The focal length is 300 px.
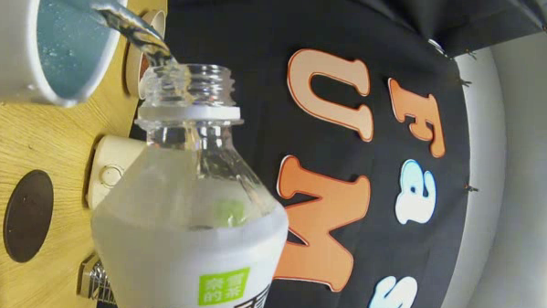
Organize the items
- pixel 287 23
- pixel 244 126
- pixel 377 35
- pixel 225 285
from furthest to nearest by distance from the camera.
1. pixel 377 35
2. pixel 287 23
3. pixel 244 126
4. pixel 225 285

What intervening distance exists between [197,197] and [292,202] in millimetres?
672

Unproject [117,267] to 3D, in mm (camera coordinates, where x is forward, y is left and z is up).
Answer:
(68, 42, -36)

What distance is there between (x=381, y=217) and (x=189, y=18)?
865mm

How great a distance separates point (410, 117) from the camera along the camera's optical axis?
101.8 centimetres

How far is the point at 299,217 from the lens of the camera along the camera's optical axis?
732mm

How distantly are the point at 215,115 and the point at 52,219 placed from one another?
28.4cm

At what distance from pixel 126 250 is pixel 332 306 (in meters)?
0.848

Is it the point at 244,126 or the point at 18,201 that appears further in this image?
the point at 244,126

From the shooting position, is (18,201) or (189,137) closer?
(189,137)

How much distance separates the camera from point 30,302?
0.187 metres

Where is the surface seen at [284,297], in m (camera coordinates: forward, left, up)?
(0.684, -0.047, -0.410)

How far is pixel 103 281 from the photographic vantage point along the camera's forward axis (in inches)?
14.29

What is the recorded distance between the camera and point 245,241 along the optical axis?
0.236 ft

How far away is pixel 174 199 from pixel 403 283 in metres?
1.069

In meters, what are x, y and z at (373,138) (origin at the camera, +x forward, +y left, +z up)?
(0.899, -0.312, 0.062)

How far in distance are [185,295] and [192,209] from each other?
2.7 centimetres

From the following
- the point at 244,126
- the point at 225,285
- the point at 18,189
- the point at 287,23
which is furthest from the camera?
the point at 287,23

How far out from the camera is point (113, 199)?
7.4cm

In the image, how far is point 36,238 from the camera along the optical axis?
0.204 metres

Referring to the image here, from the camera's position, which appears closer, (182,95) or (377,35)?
(182,95)

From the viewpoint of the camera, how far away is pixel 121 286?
7.1 cm

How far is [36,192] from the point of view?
0.202 metres
